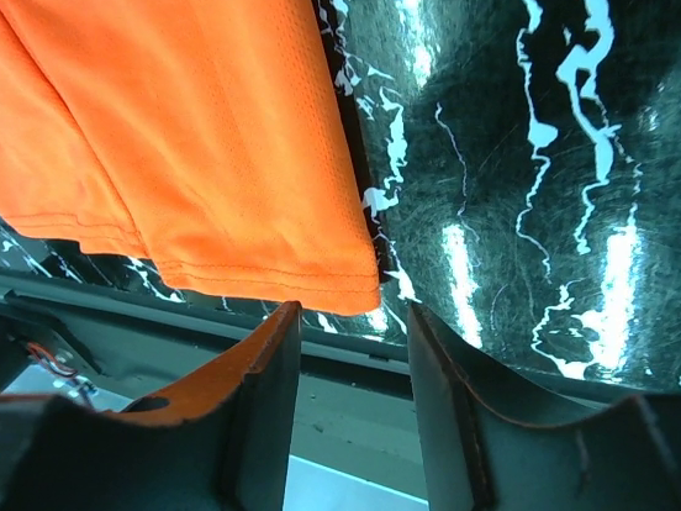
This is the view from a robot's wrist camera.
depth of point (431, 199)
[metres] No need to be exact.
0.15 m.
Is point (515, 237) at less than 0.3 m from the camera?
Yes.
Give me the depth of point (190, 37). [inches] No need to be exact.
6 in.
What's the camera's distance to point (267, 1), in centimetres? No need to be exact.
12 cm.
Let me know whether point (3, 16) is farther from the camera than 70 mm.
Yes.
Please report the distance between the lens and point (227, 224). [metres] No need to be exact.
0.19 m.
